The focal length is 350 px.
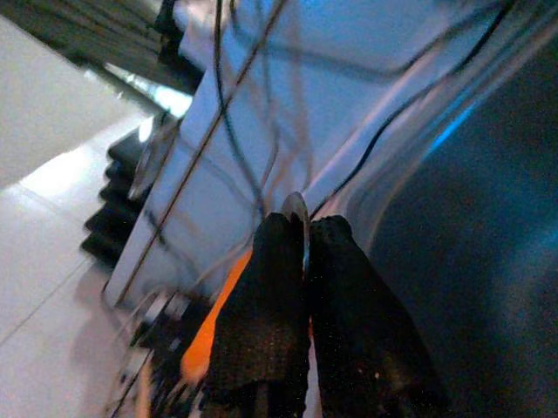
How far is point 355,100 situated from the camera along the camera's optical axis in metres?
0.406

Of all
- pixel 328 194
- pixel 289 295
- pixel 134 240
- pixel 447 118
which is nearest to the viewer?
pixel 289 295

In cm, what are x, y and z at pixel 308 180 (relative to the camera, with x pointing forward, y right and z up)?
(49.1, 4.1, 3.9)

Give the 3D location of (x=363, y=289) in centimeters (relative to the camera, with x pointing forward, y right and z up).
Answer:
(6.7, 1.6, -1.6)

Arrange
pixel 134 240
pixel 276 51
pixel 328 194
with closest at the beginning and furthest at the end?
pixel 276 51 < pixel 328 194 < pixel 134 240

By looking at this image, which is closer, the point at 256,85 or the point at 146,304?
the point at 256,85

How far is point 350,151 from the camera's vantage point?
1.464 feet

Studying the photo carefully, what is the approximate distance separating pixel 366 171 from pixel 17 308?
783mm

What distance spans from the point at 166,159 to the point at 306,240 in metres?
0.460

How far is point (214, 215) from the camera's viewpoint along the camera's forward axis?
55.6 centimetres

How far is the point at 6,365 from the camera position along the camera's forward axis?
680 mm

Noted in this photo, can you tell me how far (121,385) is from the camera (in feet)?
2.395

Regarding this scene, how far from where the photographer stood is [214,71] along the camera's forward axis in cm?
40.3

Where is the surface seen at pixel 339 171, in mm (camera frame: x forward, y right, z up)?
(464, 81, 49)

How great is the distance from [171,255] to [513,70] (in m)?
0.592

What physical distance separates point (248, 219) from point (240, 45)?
25.2 cm

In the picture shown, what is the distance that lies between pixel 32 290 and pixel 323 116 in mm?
756

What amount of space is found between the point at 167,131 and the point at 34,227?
603 millimetres

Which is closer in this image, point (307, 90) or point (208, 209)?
point (307, 90)

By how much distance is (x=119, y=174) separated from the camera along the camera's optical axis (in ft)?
2.104

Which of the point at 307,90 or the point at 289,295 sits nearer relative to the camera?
the point at 289,295

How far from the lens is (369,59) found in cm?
36.6

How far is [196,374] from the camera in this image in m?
0.388
